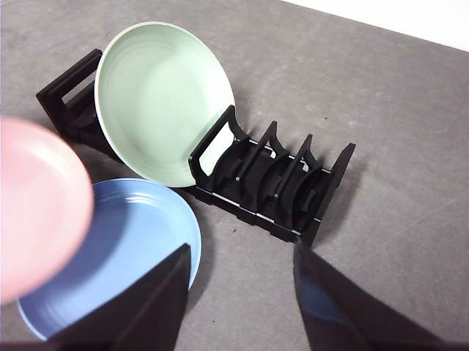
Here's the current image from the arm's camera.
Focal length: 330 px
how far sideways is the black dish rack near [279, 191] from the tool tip 41 mm right
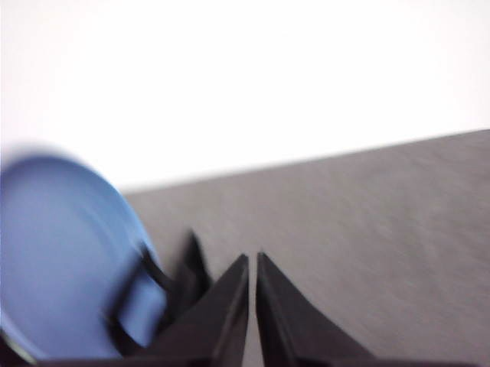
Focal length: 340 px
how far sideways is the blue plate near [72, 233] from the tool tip 173 mm left
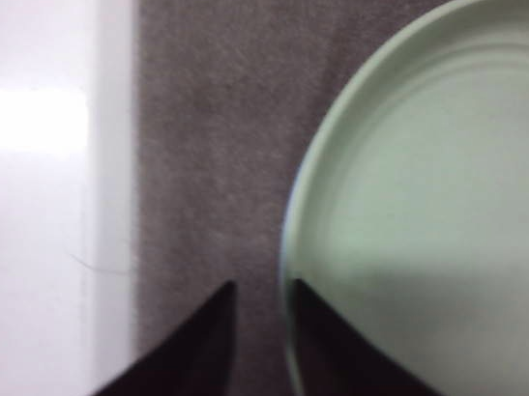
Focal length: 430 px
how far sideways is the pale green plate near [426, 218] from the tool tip 64 mm right
